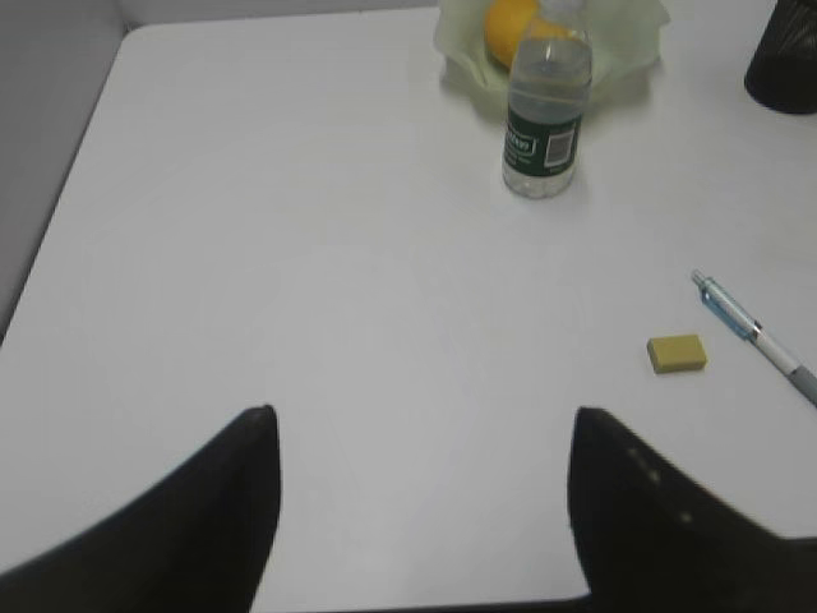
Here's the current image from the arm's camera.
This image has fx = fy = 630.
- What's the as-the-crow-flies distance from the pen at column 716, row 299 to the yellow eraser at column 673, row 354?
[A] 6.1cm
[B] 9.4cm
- A
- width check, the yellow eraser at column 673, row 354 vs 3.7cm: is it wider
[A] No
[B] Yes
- A
